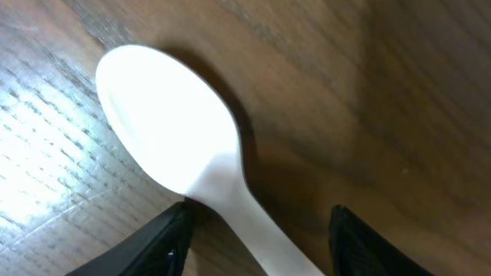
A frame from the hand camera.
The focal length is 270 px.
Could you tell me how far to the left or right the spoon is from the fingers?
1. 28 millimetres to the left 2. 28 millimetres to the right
1.
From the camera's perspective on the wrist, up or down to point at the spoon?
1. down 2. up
2.
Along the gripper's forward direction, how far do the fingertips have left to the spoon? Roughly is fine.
7 millimetres
